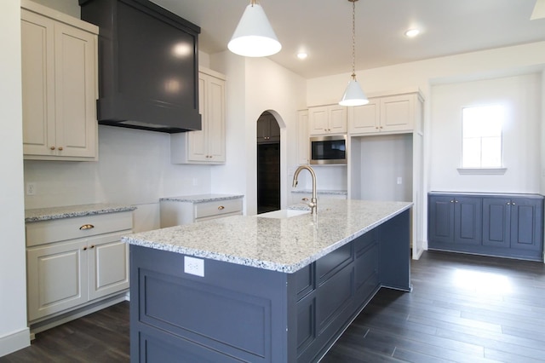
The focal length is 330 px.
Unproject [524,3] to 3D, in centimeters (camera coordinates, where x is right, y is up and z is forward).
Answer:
(247, 173, 321)

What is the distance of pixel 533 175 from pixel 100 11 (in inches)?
223

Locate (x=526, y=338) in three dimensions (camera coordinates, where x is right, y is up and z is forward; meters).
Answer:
(1.83, -1.13, 2.37)

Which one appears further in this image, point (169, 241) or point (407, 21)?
point (407, 21)

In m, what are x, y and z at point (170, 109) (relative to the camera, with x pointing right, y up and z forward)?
(-1.05, 0.74, 3.39)

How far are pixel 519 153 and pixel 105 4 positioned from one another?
544 centimetres

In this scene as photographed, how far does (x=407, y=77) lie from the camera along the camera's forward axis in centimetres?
502

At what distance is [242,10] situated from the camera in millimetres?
3365

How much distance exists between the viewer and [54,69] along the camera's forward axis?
2621mm

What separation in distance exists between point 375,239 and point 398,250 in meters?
0.30

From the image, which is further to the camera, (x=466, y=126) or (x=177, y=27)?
(x=466, y=126)

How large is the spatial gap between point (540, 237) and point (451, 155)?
1.58 meters

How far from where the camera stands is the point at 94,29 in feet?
9.52

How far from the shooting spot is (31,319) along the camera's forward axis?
2.38 meters

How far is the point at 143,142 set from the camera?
3717mm

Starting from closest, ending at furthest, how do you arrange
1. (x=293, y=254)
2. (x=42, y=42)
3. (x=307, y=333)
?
(x=293, y=254)
(x=307, y=333)
(x=42, y=42)

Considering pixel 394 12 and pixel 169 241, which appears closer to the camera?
pixel 169 241

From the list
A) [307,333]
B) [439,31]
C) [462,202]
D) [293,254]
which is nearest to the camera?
[293,254]

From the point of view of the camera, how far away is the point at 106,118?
114 inches

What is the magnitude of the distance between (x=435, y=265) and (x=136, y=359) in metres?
3.76

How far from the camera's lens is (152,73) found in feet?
10.5

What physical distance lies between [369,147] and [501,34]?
2.23m

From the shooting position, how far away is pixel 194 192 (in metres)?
4.40
